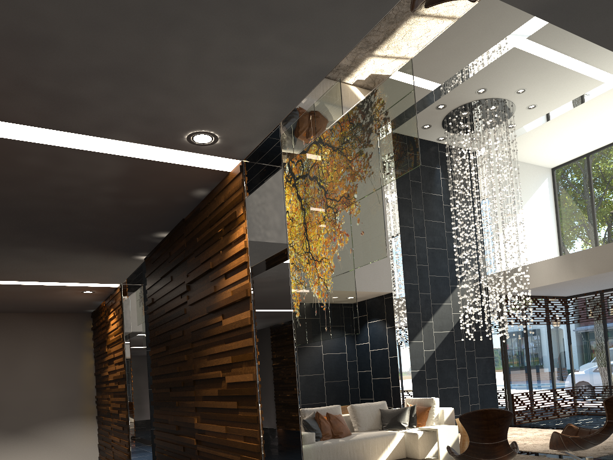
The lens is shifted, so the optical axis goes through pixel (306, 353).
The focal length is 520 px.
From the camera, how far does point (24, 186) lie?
144 inches

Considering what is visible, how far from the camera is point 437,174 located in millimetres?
10519

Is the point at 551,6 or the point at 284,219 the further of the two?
the point at 284,219

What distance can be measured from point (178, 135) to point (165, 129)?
0.33 ft

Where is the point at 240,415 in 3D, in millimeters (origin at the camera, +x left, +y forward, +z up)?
(466, 3634, -431)

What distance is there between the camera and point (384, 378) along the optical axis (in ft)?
32.8

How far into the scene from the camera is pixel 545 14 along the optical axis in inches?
87.8

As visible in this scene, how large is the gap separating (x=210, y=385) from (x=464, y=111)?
787cm

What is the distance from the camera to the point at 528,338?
11544mm

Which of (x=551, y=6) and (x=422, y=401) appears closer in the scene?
(x=551, y=6)

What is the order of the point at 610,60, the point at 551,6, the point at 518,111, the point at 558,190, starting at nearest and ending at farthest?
the point at 551,6 < the point at 610,60 < the point at 518,111 < the point at 558,190

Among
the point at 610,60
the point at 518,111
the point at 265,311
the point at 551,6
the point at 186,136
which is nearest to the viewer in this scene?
the point at 551,6

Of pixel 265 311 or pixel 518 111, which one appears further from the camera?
pixel 518 111

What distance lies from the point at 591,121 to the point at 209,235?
31.4ft

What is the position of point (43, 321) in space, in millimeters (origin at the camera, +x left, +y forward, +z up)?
(4697, 9215, 584)

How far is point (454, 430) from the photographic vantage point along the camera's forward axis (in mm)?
7450

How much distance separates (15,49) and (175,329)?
2.97 meters

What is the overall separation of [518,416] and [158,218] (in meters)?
9.06

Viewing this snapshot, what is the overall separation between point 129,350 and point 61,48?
534 cm

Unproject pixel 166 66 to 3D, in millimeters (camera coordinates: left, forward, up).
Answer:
(653, 2410, 1341)

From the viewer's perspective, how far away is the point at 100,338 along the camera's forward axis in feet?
28.9

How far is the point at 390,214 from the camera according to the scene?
981 cm

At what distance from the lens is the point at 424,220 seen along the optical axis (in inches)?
403
